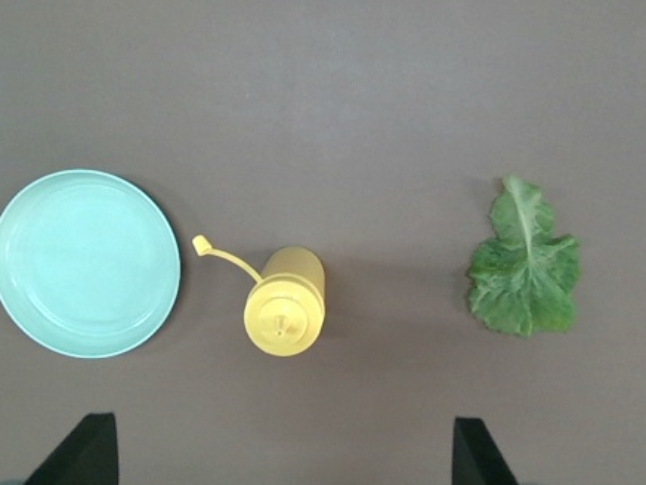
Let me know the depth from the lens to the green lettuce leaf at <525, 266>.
58.3 cm from the camera.
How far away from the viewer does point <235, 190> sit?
About 59.9 cm from the camera.
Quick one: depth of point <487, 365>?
Close to 61.9 cm.
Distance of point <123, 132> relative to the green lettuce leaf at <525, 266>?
Straight line: 43.8 cm.
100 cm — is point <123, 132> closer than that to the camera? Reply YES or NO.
YES.
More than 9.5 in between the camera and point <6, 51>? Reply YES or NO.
YES.
